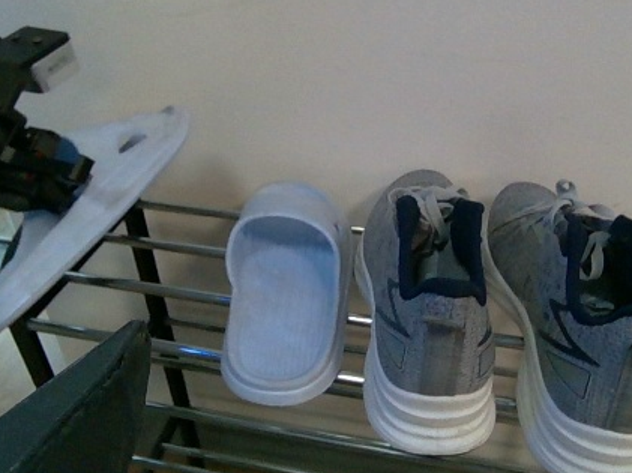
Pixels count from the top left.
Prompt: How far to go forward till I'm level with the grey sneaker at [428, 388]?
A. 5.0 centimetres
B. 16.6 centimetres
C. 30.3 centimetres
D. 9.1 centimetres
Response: B.

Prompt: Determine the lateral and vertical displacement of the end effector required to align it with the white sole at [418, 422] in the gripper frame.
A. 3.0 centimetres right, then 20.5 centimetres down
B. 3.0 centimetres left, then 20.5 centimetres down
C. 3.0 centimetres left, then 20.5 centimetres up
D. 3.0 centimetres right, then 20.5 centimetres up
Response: A.

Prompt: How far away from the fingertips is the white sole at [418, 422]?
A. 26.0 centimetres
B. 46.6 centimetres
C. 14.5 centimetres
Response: A.

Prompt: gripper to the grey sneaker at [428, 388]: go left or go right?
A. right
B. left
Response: A.

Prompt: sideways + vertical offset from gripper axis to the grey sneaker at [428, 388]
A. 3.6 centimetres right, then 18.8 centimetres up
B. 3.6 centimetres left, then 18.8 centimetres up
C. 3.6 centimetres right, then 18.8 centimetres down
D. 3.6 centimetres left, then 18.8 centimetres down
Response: C.

